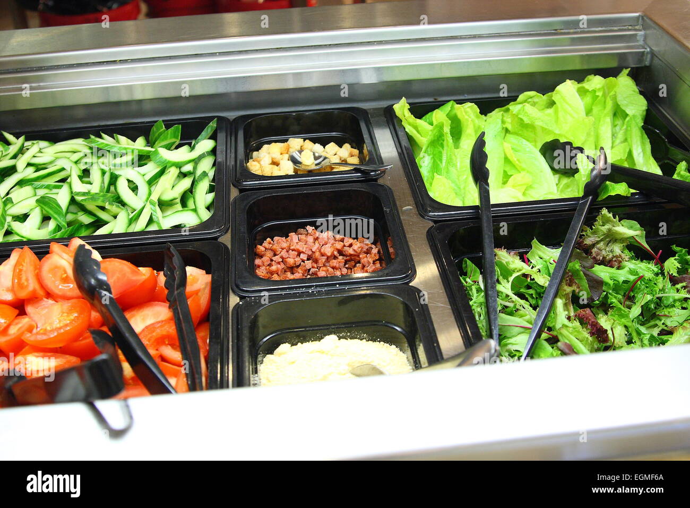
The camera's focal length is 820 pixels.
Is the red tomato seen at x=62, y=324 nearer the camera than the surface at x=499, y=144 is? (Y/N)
Y
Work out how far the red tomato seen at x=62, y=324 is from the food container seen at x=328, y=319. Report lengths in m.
0.221
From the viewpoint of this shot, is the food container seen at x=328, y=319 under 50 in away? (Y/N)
Y
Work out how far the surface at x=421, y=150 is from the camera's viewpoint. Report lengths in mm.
882
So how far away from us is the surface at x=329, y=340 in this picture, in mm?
704
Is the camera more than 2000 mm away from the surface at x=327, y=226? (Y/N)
N
